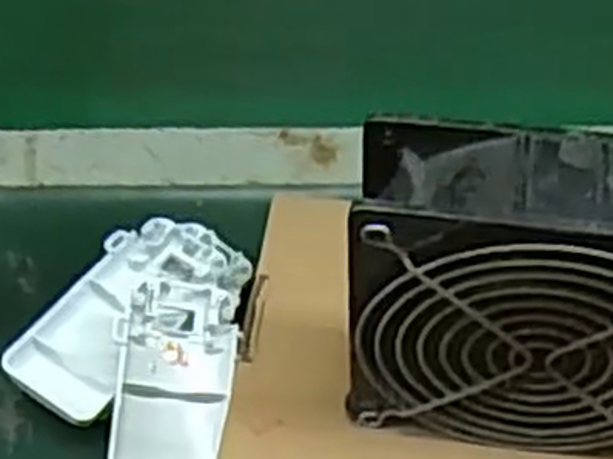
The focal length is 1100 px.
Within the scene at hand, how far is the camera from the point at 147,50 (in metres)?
0.68

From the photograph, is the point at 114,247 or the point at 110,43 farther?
the point at 110,43

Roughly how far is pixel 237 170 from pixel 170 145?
36mm

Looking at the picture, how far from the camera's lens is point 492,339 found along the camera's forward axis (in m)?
0.34

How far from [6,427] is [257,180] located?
164 millimetres

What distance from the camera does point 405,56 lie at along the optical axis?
720 mm

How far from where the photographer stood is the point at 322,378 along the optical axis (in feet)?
1.31

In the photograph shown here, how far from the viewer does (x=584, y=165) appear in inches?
12.22

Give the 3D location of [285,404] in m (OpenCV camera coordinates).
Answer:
(-0.007, 0.063, 0.397)

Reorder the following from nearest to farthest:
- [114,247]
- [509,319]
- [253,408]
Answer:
[509,319] < [253,408] < [114,247]

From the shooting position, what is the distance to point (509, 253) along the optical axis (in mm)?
307

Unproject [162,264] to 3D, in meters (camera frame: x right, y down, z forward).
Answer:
(-0.061, 0.015, 0.478)

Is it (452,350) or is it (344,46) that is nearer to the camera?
(452,350)

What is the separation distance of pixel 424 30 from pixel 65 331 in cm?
36.5

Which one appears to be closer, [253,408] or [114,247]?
[253,408]

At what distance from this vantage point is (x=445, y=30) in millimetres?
723

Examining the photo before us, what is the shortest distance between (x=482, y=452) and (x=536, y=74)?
0.41m

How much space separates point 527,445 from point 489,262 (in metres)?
0.10

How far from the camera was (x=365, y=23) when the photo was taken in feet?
2.34

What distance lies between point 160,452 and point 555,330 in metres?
0.17

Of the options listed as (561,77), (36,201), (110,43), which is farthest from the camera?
(561,77)

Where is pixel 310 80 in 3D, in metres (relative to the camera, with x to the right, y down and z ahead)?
(0.003, -0.095, 0.712)

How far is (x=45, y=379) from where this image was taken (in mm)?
438
